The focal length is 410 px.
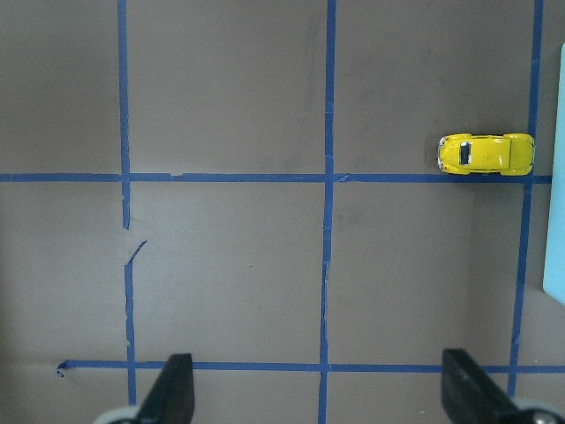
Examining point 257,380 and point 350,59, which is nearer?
point 350,59

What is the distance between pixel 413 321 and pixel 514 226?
168mm

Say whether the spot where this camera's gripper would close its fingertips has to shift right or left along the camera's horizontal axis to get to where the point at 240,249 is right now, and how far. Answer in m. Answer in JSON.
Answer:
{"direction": "left", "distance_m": 0.066}

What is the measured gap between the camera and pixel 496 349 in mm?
515

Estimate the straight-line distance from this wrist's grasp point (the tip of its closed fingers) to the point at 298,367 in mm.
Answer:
390

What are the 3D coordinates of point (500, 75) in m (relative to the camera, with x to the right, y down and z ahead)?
(0.252, -0.159, 0.477)

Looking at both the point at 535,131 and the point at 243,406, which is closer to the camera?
the point at 535,131

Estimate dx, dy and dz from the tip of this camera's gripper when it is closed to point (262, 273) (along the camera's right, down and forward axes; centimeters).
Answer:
(-3.9, 1.9, 35.1)

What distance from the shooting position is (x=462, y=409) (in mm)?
127

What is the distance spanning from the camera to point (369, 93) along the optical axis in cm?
48.3

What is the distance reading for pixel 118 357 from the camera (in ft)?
1.73

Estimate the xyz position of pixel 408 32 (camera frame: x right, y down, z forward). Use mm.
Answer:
(143, -208, 474)

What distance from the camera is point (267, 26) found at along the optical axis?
47.6 centimetres

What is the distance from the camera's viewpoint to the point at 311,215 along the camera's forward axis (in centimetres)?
50.1

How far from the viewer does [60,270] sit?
517 mm

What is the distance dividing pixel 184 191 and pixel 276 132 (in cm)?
13.4

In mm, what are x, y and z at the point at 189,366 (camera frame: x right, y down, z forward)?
(-33, 53, 142)

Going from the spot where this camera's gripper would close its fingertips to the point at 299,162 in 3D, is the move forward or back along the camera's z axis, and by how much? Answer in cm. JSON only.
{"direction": "forward", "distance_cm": 33.4}

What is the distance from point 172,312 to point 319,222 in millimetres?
217

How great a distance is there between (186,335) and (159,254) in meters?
0.11

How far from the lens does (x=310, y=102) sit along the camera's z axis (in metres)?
0.49

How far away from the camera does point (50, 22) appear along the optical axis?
0.48 metres

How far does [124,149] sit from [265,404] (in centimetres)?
36.7

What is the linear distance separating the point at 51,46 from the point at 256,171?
11.19 inches
